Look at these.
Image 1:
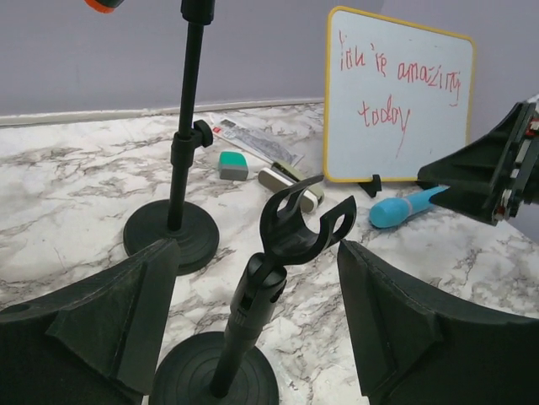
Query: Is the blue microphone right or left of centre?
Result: right
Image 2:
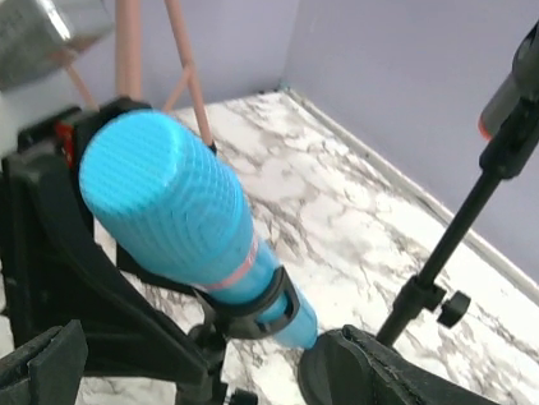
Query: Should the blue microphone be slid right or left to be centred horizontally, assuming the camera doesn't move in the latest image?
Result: right
